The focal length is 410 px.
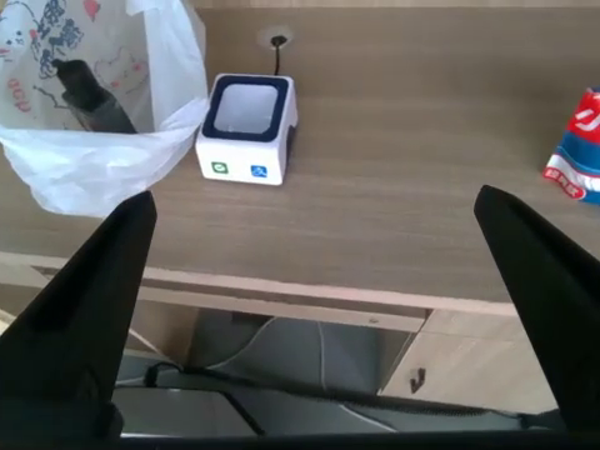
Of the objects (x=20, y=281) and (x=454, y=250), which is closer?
(x=454, y=250)

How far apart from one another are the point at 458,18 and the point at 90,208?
1.933 ft

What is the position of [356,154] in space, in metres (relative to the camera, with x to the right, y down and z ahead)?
(0.068, -0.085, 0.493)

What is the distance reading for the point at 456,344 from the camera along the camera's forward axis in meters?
0.554

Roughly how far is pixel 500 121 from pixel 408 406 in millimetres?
746

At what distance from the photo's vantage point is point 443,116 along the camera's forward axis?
52.1cm

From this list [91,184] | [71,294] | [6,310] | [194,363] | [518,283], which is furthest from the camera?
[194,363]

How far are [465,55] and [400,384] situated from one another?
1.913ft

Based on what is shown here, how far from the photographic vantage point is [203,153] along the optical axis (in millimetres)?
445

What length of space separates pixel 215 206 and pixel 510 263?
383 mm

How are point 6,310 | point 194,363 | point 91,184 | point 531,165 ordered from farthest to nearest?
point 194,363, point 6,310, point 531,165, point 91,184

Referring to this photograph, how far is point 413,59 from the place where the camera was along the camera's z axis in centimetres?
58.4

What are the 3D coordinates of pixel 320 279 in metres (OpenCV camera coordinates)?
(0.020, 0.054, 0.407)

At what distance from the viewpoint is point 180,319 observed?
1.018 m

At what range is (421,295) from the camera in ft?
1.304

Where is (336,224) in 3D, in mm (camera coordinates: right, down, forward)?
(39, -1, 441)

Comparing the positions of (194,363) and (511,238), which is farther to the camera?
(194,363)

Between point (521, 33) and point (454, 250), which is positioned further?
point (521, 33)

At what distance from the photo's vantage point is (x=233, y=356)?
105.7cm

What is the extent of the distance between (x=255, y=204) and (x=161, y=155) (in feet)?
0.377

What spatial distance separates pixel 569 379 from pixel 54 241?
0.483m

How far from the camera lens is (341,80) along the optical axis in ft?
1.857

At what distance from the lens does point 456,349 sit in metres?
0.575
